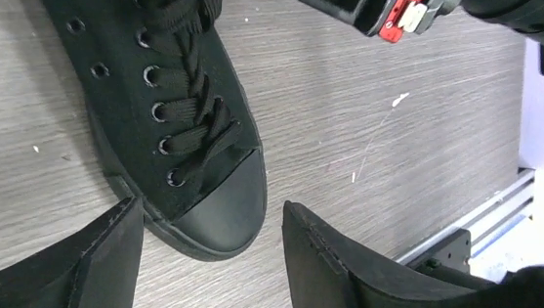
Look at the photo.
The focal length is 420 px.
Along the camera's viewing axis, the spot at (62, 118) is 19.8 centimeters out.
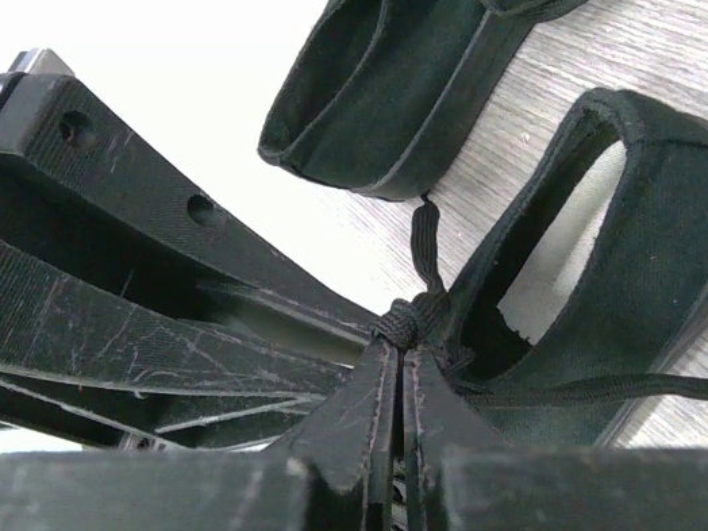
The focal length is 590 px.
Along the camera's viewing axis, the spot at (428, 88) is 23.9 centimeters out.
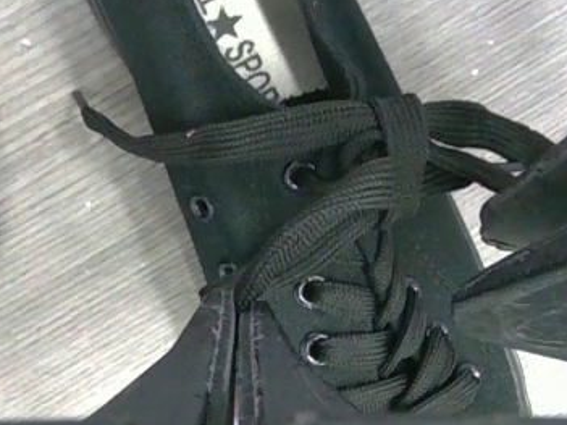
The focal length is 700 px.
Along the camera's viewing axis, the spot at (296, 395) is 9.0 centimeters out.
